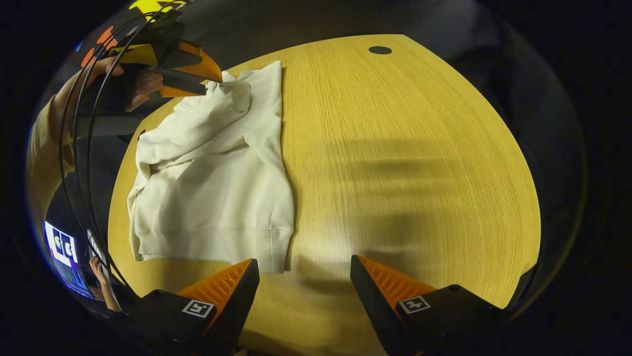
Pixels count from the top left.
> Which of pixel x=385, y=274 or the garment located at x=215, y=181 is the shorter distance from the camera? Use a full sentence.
Checking pixel x=385, y=274 against the garment located at x=215, y=181, the one with less depth is pixel x=385, y=274.
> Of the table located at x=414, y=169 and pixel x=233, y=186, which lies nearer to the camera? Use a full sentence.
The table located at x=414, y=169 and pixel x=233, y=186 differ in depth, and the closer of them is the table located at x=414, y=169.
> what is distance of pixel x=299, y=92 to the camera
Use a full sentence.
The distance from the camera to pixel x=299, y=92 is 31.1 cm.
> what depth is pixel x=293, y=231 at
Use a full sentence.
From where the picture was taken, pixel x=293, y=231 is about 20.0 cm away.
